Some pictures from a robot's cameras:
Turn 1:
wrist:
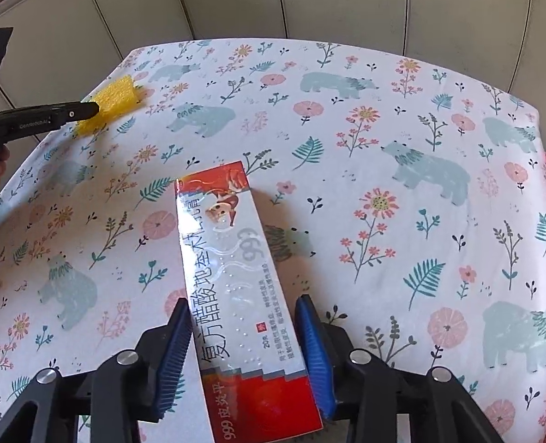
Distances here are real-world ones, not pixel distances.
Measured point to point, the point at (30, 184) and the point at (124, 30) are 27.6 inches apart.
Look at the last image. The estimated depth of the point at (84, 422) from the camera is 3.8 inches.
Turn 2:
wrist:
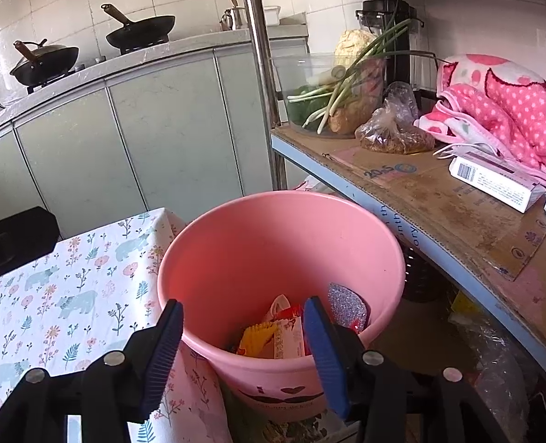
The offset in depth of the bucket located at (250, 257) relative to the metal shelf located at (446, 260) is 4.0 inches.
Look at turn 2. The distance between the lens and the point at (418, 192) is 12.0 inches.
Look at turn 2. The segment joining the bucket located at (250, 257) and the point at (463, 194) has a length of 11.0 inches.
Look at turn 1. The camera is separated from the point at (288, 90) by 8.8 inches.
